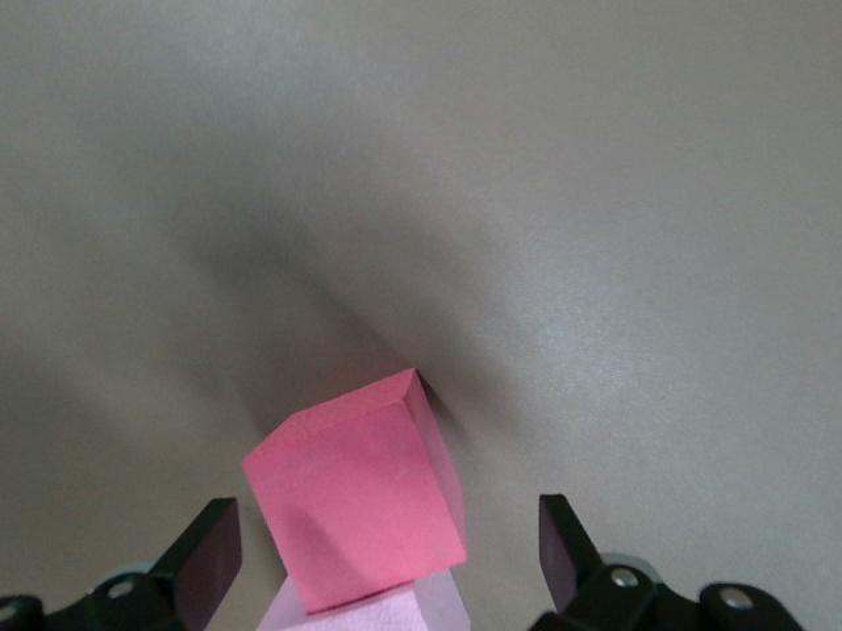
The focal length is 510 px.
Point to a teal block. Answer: Not in view
